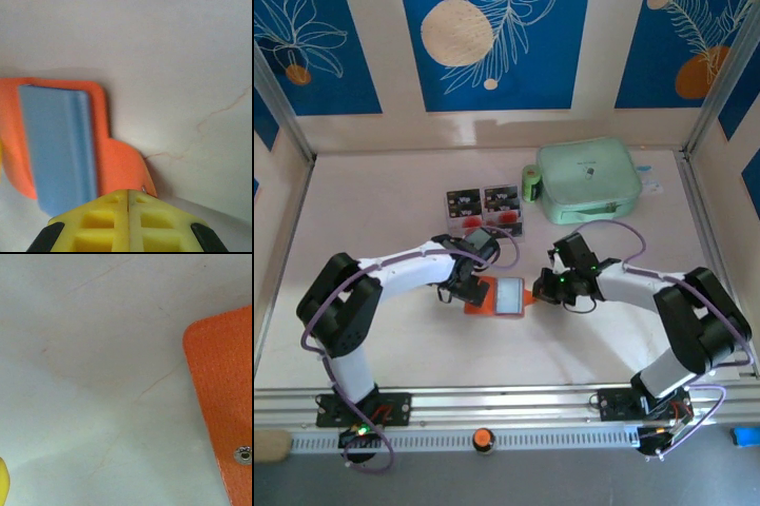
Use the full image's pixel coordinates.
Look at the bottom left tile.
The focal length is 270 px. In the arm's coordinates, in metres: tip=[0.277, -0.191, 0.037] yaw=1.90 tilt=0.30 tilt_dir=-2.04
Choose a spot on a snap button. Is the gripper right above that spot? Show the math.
Snap button: at (246, 455)
Going straight down, the gripper lands at: (153, 440)
Gap right in the picture ≈ 0.035 m
Gap up in the picture ≈ 0.003 m
Picture right, in the arm's axes = (cos(yaw), sin(yaw)) = (cos(1.90), sin(1.90)) = (-0.323, 0.946)
Picture up, in the arm's axes = (-sin(yaw), cos(yaw)) = (-0.946, -0.323)
Move = gap right × picture right + gap up × picture up = 0.035 × (-0.323, 0.946) + 0.003 × (-0.946, -0.323) = (-0.014, 0.032) m
Target = tip + move = (0.277, -0.191) + (-0.014, 0.032) = (0.263, -0.159) m
Length of the move = √((-0.014)² + 0.032²) = 0.035 m
Lined up (within 0.02 m)? 0.035 ≥ 0.02, so no
